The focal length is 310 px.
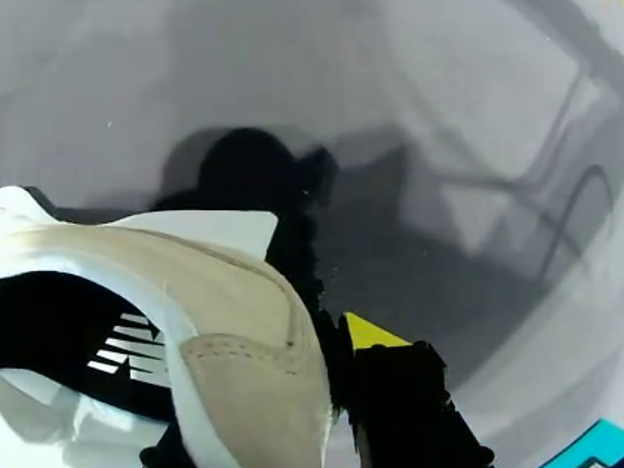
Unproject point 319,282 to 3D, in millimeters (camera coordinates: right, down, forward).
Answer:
(4, 25, 163)

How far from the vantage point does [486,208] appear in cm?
17.3

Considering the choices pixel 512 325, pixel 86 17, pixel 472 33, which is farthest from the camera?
pixel 512 325

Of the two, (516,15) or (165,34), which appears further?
(516,15)

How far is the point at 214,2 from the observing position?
137mm

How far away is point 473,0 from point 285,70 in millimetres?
156

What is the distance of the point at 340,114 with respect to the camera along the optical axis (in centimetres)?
15.5

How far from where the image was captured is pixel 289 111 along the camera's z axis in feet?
0.50

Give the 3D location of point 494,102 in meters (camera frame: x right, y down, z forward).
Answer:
(0.120, -0.083, 0.167)

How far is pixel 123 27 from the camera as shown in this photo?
13.1 centimetres

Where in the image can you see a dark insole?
(91, 342)

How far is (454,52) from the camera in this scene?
0.524ft

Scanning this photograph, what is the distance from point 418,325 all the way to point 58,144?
23.9 centimetres

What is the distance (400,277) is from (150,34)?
200mm

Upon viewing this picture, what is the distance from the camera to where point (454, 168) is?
0.548ft

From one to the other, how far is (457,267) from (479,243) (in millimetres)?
21

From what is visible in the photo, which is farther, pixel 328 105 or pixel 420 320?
pixel 420 320

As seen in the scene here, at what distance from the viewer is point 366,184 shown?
0.527 feet
